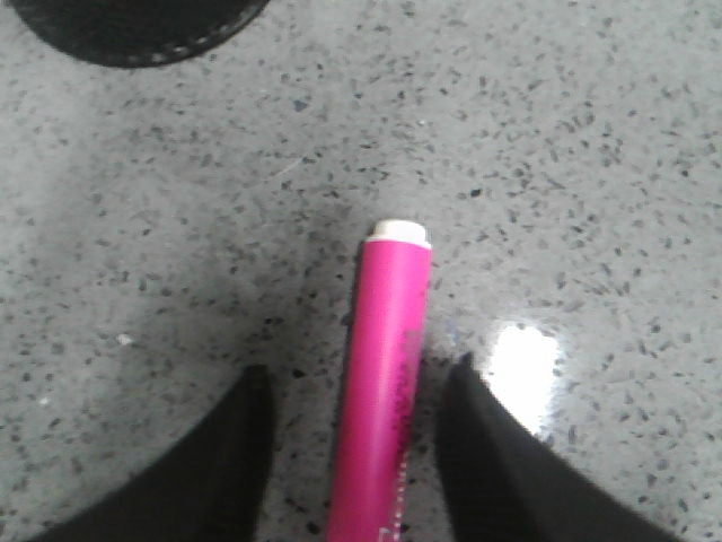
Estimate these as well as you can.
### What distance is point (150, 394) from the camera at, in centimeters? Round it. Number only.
13

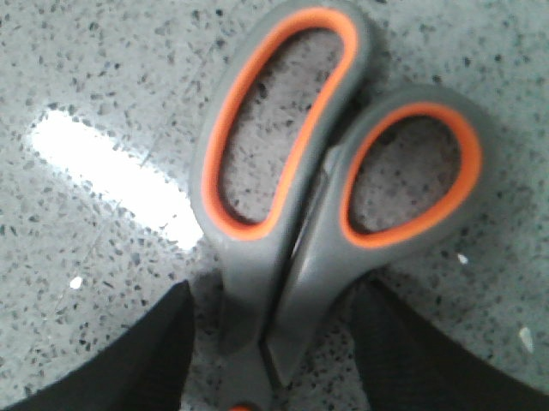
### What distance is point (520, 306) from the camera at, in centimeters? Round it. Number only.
12

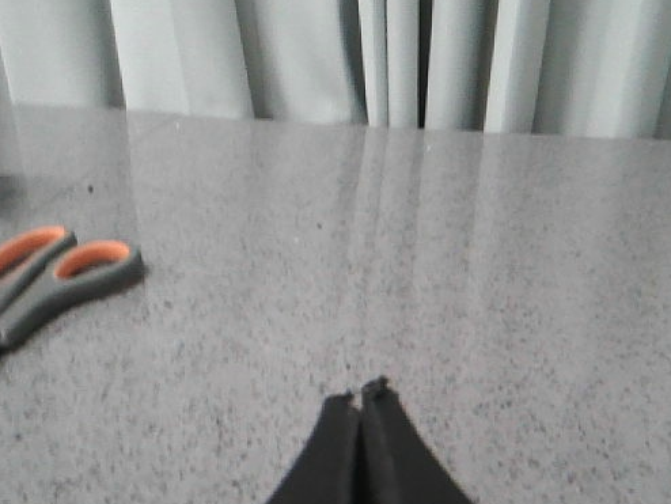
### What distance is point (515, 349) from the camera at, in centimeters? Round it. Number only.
29

